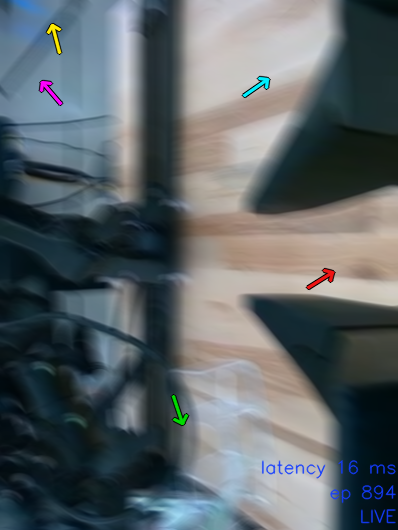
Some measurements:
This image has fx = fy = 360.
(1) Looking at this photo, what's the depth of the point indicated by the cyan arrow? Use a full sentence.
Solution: The z-distance from the camera to the point indicated by the cyan arrow is 42.0 centimetres.
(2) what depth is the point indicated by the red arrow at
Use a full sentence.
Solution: The scene depth at the point indicated by the red arrow is 36.1 centimetres.
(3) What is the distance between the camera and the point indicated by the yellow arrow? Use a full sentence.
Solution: The distance from the camera to the point indicated by the yellow arrow is 309.7 centimetres.
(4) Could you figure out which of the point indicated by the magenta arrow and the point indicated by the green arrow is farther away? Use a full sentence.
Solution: Of the point indicated by the magenta arrow and the point indicated by the green arrow, the one farther from the camera is the point indicated by the magenta arrow.
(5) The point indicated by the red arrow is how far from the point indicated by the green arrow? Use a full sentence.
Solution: The point indicated by the red arrow lies at a distance from the point indicated by the green arrow of about 33.7 centimetres.
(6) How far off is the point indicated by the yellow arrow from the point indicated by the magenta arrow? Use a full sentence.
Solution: Going straight from the point indicated by the magenta arrow to the point indicated by the yellow arrow covers 43.9 centimetres.
